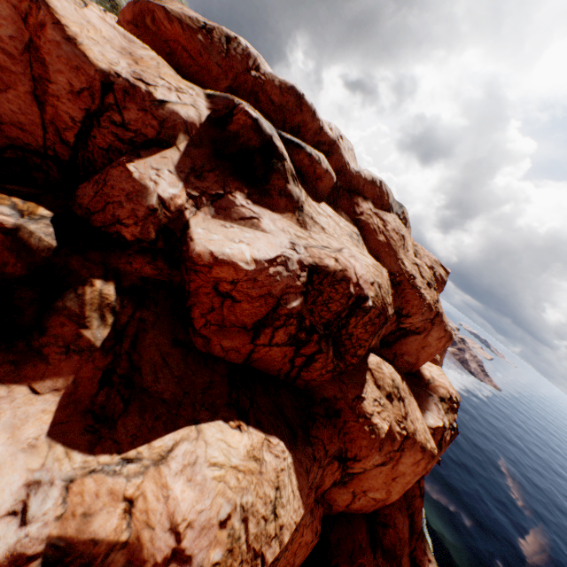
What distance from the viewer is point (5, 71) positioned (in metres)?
14.9

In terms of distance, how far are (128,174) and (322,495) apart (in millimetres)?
25948

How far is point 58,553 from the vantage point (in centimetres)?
846

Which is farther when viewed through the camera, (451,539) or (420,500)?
(451,539)

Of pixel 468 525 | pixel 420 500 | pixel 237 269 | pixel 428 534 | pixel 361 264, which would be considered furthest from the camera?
pixel 468 525

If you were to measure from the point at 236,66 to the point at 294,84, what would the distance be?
5.21 metres

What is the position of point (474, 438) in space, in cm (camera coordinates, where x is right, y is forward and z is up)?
(4912, 7294, -3977)

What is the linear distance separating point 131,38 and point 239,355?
72.2ft

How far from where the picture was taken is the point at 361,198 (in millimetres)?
30359

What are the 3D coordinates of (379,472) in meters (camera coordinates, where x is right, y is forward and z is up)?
(8.43, 24.86, -16.59)

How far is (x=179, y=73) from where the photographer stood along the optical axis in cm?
2391

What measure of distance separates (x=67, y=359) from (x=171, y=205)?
8.91 meters

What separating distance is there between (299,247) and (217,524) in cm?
1431

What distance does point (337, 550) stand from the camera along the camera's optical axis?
80.0 ft

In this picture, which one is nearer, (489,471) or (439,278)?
(439,278)

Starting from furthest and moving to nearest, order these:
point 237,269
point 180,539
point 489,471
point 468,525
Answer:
point 489,471
point 468,525
point 237,269
point 180,539

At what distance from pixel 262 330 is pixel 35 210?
12.3m

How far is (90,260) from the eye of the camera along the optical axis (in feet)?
44.4

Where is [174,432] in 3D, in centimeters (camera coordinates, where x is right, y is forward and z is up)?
(-460, 1191, -627)

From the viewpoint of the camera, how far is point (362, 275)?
19859 mm

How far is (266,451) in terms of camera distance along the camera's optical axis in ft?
43.2

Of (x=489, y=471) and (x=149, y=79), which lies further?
(x=489, y=471)

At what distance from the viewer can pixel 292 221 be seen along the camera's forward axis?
818 inches
